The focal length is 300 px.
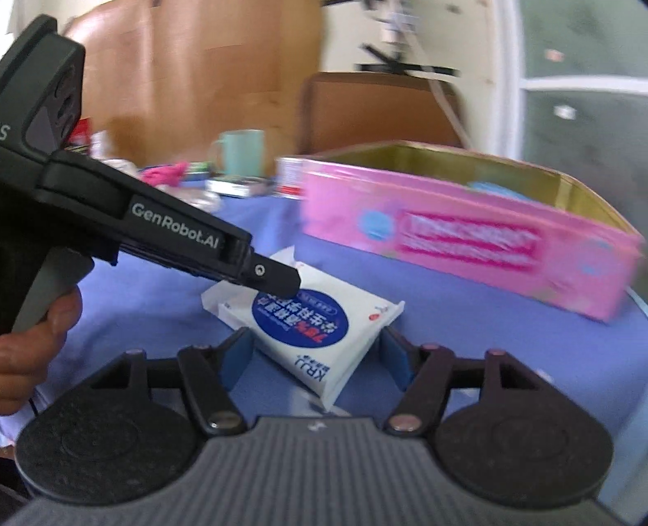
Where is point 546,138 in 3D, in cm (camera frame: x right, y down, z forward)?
(43.6, -23.9, 43.9)

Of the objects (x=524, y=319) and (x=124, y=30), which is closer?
(x=524, y=319)

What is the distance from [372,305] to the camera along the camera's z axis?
5.79 inches

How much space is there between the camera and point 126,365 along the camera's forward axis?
0.237 feet

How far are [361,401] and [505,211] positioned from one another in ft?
0.535

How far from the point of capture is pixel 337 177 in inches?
9.94

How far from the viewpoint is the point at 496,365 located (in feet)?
0.246

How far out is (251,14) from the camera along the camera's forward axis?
49.5cm

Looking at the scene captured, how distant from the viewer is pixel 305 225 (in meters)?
0.296

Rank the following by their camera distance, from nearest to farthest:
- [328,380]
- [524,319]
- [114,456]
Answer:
[114,456], [328,380], [524,319]

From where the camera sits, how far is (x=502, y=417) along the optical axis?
0.052 m

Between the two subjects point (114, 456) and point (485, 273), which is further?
point (485, 273)

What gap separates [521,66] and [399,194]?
1.868 feet

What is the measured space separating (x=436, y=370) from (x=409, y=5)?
74.1 centimetres

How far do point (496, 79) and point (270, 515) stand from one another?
808mm

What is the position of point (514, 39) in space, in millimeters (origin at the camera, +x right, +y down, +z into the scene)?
(424, -487, 431)

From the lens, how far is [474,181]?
0.457 meters

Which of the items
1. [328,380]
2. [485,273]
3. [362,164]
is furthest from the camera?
[362,164]

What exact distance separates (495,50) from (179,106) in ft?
2.519

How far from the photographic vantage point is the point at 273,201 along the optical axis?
1.253 ft

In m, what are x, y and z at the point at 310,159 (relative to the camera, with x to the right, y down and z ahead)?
(-0.012, -0.093, 0.263)

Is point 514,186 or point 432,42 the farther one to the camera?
point 432,42

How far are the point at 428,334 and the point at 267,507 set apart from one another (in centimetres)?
14.8
